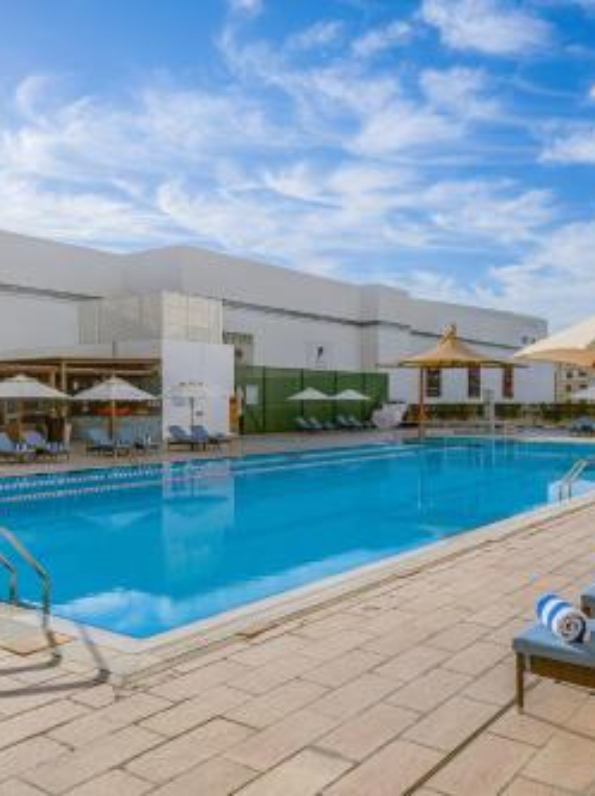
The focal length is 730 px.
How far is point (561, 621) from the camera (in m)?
3.227
